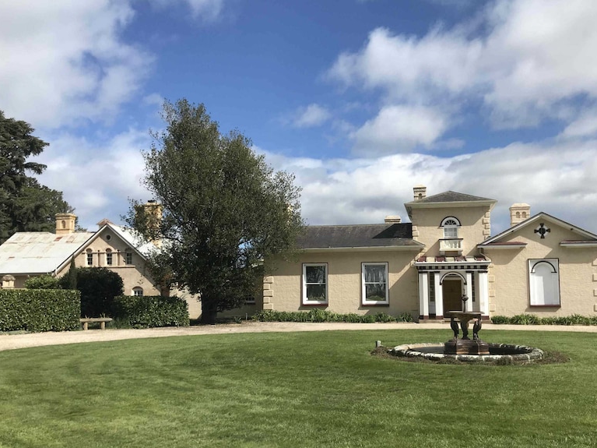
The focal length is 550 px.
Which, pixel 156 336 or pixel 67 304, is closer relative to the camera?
pixel 156 336

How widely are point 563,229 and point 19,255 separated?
3196 cm

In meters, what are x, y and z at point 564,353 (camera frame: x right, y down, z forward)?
(5.71, 2.77, 11.80)

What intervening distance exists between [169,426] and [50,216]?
171 feet

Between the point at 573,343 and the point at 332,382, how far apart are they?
8.19 m

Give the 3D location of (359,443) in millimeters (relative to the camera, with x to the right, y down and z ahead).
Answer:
(649, 2348, 5867)

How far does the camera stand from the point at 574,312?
2466cm

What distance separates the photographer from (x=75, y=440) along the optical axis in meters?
6.25

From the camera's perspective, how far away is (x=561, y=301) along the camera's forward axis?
24811mm

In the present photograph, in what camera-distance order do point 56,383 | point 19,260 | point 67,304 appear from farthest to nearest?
point 19,260 > point 67,304 > point 56,383

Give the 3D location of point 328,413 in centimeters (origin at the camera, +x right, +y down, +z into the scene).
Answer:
(38, 245, 709)

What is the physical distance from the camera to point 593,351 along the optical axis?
12.2 meters

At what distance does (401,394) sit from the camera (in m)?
8.00

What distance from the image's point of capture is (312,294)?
2704cm

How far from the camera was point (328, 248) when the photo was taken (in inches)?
1044

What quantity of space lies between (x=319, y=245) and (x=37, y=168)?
34.1 metres

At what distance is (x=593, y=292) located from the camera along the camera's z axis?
2460 centimetres

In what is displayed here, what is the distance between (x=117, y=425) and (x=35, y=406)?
1.92m

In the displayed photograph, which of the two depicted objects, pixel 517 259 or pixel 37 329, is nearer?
pixel 37 329

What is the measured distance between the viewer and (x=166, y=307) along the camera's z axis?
76.0ft

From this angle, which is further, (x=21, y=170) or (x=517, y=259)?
(x=21, y=170)

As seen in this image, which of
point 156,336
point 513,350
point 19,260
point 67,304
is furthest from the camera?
point 19,260

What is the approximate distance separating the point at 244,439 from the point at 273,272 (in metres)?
20.9
